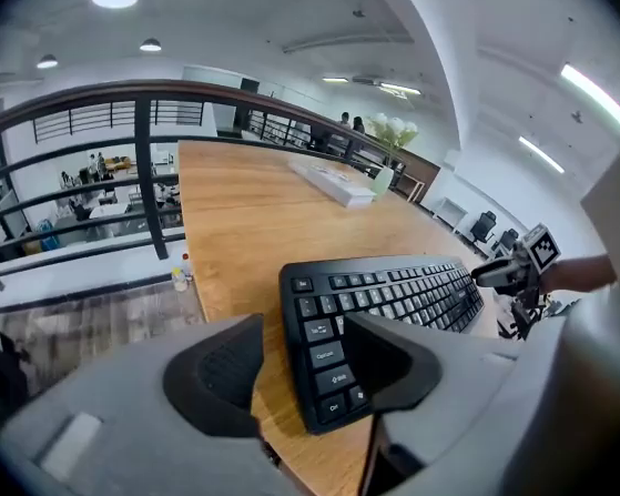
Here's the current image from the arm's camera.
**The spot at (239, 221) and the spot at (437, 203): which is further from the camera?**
The spot at (437, 203)

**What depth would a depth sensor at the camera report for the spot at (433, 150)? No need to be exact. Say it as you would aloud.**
Three hundred eighty-five centimetres

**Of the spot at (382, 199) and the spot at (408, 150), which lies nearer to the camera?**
The spot at (382, 199)

